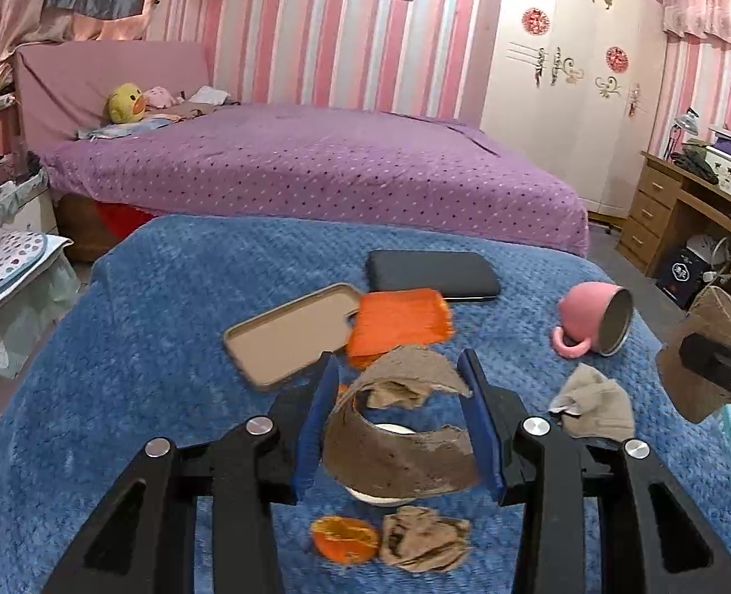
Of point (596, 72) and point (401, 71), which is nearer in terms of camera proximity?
point (596, 72)

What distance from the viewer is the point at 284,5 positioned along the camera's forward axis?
2.021m

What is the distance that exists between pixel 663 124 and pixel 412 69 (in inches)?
85.96

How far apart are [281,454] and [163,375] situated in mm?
236

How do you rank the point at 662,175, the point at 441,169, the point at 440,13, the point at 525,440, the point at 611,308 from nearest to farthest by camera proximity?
the point at 525,440, the point at 611,308, the point at 441,169, the point at 662,175, the point at 440,13

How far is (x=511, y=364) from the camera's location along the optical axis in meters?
0.312

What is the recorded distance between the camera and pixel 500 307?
1.262 feet

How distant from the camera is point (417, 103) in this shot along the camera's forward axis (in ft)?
8.259

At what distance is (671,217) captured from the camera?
144.7cm

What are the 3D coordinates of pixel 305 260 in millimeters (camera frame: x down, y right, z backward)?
(-42, -71, -408)

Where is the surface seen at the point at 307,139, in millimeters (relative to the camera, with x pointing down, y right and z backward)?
(-553, -215, -1140)

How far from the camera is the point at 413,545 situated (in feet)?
0.499

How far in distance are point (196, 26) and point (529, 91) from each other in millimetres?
2702

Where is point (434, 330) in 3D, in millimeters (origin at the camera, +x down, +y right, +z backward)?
(25, 50, -252)

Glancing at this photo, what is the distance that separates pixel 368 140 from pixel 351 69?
1703 mm

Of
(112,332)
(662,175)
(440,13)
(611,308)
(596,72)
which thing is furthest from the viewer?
(440,13)

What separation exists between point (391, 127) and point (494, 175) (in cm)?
78.5

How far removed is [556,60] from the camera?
5.715 ft

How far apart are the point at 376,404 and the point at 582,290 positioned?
0.849ft

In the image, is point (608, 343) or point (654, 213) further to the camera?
point (654, 213)

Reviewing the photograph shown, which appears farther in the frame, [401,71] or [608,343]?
[401,71]

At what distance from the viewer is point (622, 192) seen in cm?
224.0

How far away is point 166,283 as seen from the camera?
13.48 inches
